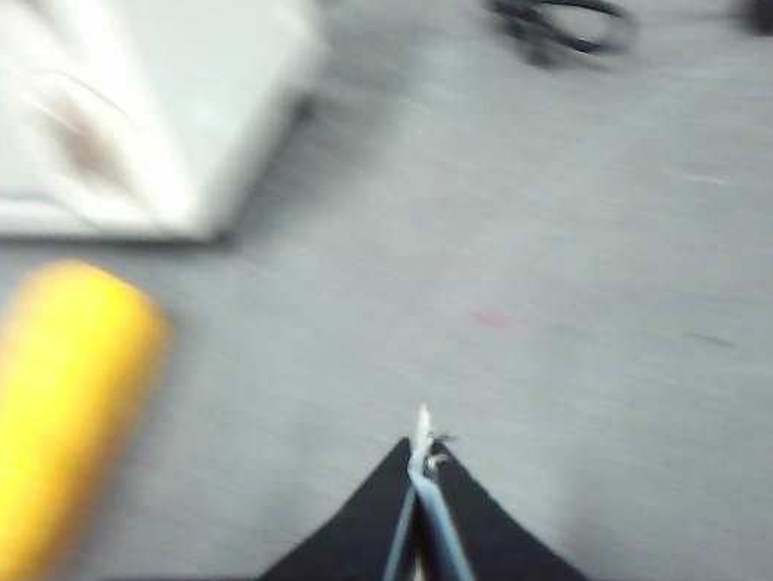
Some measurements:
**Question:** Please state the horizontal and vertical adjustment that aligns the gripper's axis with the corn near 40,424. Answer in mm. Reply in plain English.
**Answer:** To line the gripper up with the corn near 40,424 in its own frame, it should move 131 millimetres to the left and 43 millimetres down.

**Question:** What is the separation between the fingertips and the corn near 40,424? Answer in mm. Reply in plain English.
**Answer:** From the end effector fingertips to the corn near 40,424 it is 163 millimetres.

